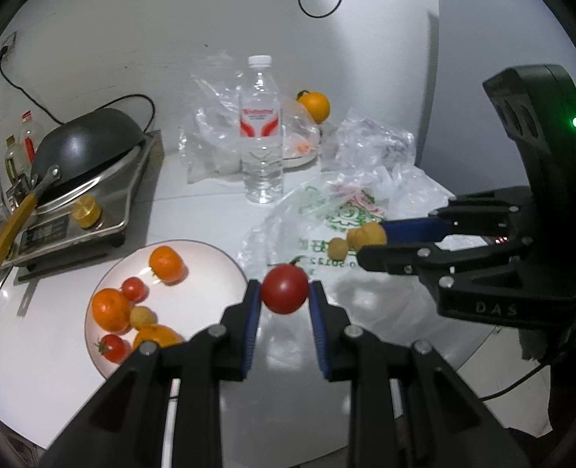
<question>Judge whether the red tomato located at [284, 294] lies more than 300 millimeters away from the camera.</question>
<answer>No.</answer>
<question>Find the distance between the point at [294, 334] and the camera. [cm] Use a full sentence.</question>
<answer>The depth of the point at [294, 334] is 19.8 centimeters.</answer>
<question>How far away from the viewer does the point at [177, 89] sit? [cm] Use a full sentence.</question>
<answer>Looking through the camera, the point at [177, 89] is about 48.0 centimeters away.</answer>
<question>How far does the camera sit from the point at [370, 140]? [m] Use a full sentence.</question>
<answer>The point at [370, 140] lies at roughly 0.325 meters from the camera.</answer>
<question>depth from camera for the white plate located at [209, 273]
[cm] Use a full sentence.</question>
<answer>The z-distance from the camera to the white plate located at [209, 273] is 23.6 centimeters.</answer>
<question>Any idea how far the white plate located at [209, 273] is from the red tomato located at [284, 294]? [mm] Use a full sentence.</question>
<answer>The white plate located at [209, 273] and the red tomato located at [284, 294] sit about 150 millimeters from each other.</answer>
